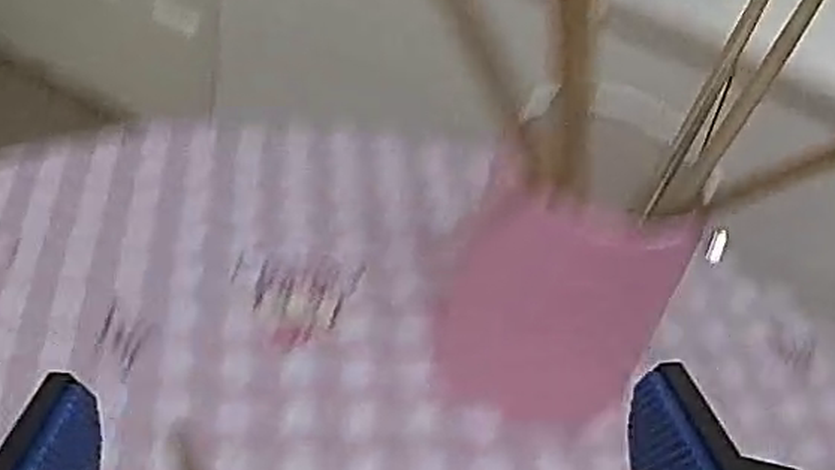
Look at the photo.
- In standard pixel coordinates, does the pink cup at pixel (552, 297) have a smaller x-coordinate than the wooden chopstick at pixel (686, 148)?
- Yes
- In a coordinate system for this image where y increases upward, would the pink cup at pixel (552, 297) get a higher y value than the wooden chopstick at pixel (686, 148)?
- No
- If x runs from the photo's left edge rightward, is the pink cup at pixel (552, 297)'s x minus the wooden chopstick at pixel (686, 148)'s x negative?
- Yes
